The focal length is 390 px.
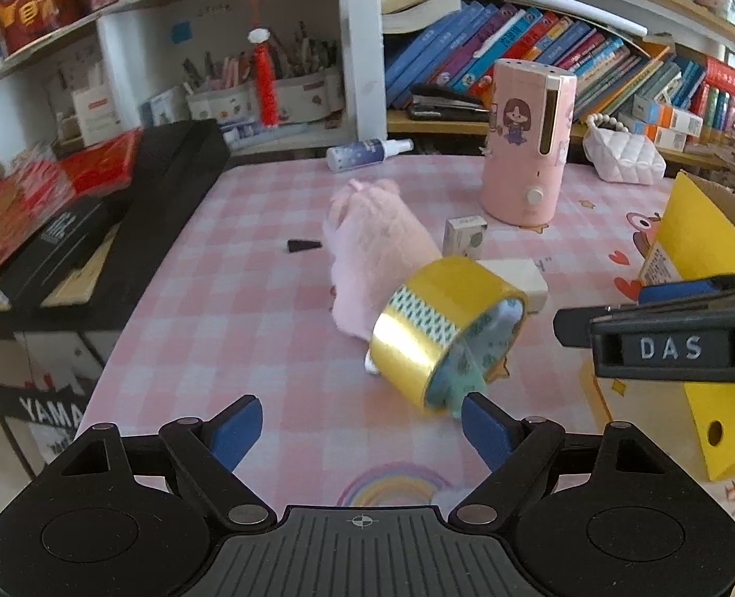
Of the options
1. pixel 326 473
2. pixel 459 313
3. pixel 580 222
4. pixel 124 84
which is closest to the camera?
pixel 459 313

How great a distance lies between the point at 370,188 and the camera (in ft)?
0.81

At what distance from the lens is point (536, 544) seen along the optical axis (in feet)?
0.16

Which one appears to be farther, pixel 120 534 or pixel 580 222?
pixel 580 222

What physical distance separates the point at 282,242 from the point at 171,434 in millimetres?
305

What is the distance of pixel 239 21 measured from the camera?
24.14 inches

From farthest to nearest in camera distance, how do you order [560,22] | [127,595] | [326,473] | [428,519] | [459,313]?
[560,22], [326,473], [459,313], [428,519], [127,595]

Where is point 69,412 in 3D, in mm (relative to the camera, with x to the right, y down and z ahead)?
(-684, 258, 680)

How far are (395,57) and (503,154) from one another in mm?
298

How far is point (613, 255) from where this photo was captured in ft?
1.13

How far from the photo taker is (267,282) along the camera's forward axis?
0.33 metres

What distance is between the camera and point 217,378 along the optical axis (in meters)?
0.26

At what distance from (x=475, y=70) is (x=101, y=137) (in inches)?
26.20

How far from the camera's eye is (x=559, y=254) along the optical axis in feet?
1.14

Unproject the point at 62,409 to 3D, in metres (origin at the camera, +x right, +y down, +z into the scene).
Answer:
(-0.705, 0.251, 0.677)

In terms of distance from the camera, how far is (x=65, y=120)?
603 millimetres

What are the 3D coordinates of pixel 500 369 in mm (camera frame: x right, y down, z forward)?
(90, 48, 253)

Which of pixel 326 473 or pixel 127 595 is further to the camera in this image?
pixel 326 473

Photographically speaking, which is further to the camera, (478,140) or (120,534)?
(478,140)

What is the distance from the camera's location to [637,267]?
0.33m

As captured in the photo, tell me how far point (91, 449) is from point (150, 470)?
17 mm

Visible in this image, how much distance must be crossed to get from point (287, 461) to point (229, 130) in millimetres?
561

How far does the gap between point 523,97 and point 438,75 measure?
0.28 metres
